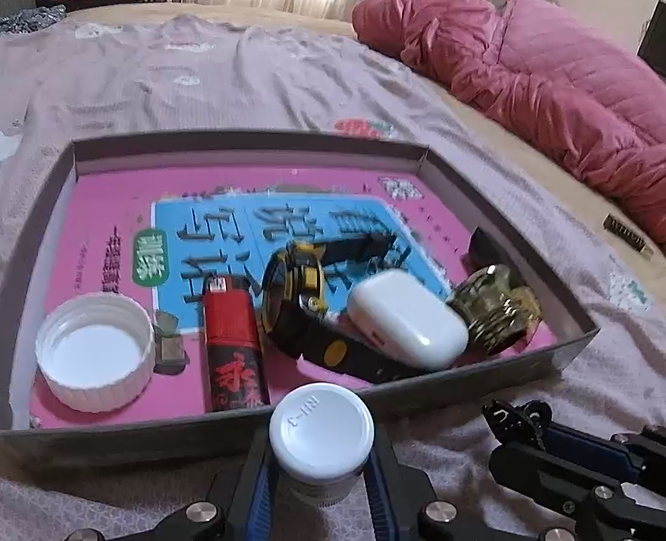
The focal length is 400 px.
please estimate depth for the white earbud case at (408, 319)
Roughly is fine.
It's roughly 7 inches from the lens.
Determine the distance from the red lighter at (234, 348) to the spot at (131, 270). Roughly is fine.
They're about 3 inches apart.
Now find how far the grey tray at (224, 445) is from the clip at (515, 416). Roughly is fine.
That's roughly 4 inches.
What's the distance between the yellow-black watch at (302, 296) and the spot at (552, 288)? Roughly is fine.
Best guess: 7 inches.
